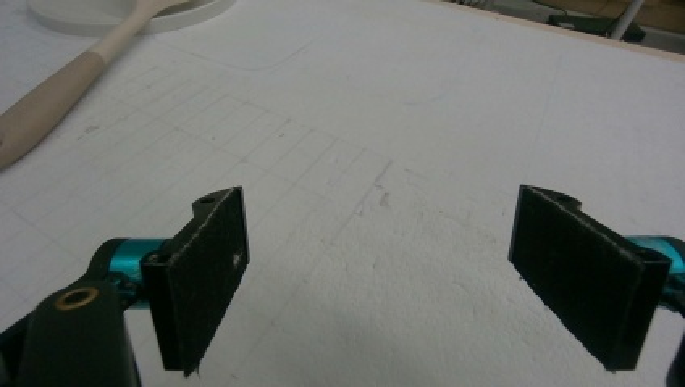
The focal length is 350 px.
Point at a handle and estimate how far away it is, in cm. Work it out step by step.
Position in the image: (36, 113)
Edge pixels: (30, 92), (58, 120)
Size in pixels = √((58 − 30)² + (120 − 92)²) = 40 px
Physical size ≈ 2.4 cm
Depth = focal length × physical size ÷ size in pixels = 350 × 2.4 ÷ 40 = 21.0 cm
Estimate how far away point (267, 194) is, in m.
0.20
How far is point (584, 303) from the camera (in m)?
0.07
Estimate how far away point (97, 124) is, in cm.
23.5
